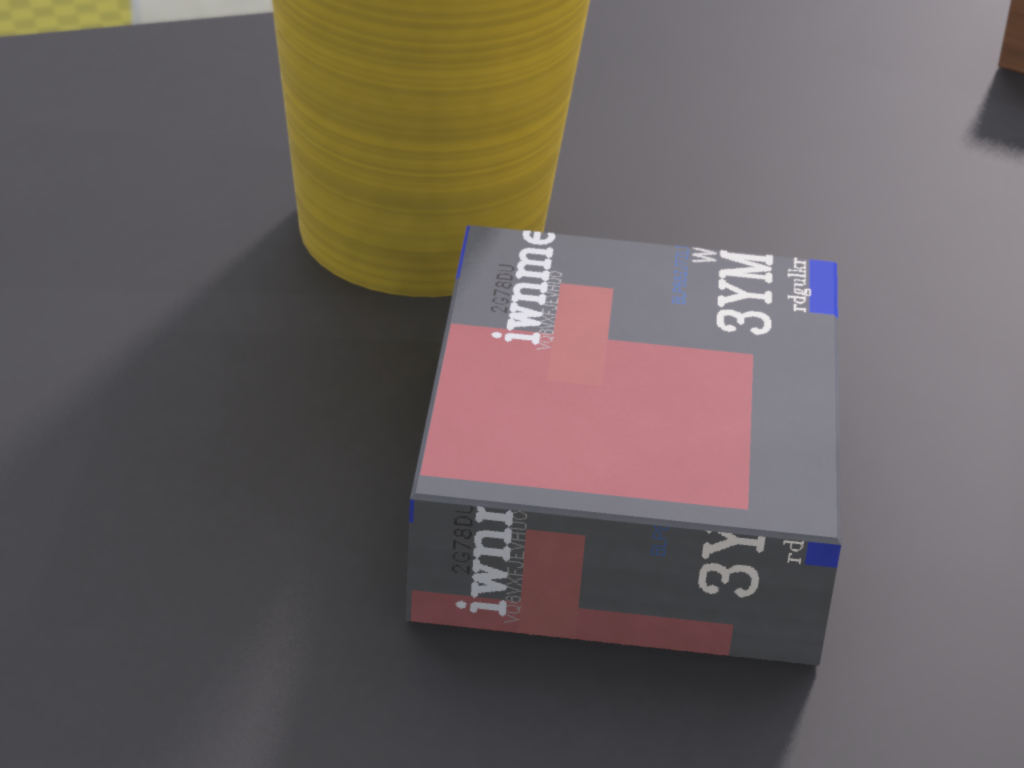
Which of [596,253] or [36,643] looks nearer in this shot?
[36,643]

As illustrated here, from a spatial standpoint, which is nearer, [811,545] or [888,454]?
[811,545]

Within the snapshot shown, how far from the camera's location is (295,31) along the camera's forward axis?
1.546 ft

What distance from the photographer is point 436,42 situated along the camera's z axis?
45.7cm

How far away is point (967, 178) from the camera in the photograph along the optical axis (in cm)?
54.9

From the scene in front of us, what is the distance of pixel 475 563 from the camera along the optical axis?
1.350 ft

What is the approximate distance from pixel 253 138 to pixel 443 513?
0.548 ft

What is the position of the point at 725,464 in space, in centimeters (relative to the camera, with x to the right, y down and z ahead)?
(3.7, 1.4, 41.5)

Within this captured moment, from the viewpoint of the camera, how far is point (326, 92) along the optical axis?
0.47 meters

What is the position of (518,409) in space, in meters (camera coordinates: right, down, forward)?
(0.001, 0.004, 0.424)

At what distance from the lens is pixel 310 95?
0.48 m

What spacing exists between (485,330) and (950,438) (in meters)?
0.10

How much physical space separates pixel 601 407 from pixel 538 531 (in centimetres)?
3.1

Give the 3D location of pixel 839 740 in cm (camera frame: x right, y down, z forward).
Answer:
(5.5, 6.0, 40.5)

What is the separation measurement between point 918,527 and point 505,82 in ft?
0.38

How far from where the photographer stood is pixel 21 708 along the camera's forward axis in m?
0.40

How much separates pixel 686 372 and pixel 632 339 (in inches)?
0.52

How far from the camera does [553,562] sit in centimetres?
41.0

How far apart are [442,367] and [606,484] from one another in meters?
0.04

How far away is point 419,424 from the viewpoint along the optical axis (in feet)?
1.53

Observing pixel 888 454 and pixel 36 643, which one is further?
pixel 888 454
